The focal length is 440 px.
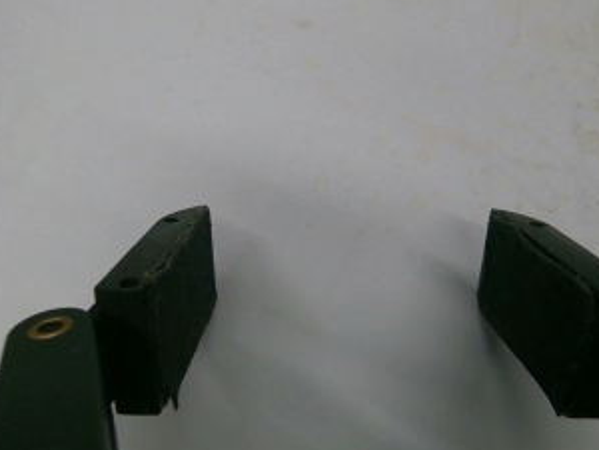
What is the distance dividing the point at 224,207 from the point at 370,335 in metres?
0.052

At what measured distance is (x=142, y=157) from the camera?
130 mm

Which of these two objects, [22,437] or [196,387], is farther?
[196,387]

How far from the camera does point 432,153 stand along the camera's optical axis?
0.131 m

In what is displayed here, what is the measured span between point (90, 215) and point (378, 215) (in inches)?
3.12

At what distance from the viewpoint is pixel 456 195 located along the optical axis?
0.123m

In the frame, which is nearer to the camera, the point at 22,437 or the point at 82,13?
the point at 22,437

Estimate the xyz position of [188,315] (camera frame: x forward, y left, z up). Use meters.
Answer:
(0.079, 0.020, -0.016)

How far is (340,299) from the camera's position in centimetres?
10.9

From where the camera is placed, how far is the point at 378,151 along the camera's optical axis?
0.131 metres

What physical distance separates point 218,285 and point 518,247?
7.0cm

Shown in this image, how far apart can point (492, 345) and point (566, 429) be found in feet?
0.071

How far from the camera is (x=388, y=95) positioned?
14.2 centimetres

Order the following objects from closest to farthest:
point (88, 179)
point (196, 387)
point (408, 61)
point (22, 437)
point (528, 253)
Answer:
point (22, 437), point (528, 253), point (196, 387), point (88, 179), point (408, 61)

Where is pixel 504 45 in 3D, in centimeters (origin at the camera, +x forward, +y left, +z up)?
(15.3, -7.4, 6.5)

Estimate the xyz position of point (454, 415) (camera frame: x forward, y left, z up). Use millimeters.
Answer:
(96, -35, -43)

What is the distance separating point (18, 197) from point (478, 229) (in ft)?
0.421

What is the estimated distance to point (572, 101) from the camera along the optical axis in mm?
141

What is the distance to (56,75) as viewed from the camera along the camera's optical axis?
0.146 metres

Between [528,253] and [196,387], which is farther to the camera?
[196,387]

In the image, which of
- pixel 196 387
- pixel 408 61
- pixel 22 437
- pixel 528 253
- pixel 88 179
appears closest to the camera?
pixel 22 437

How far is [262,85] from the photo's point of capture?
144mm
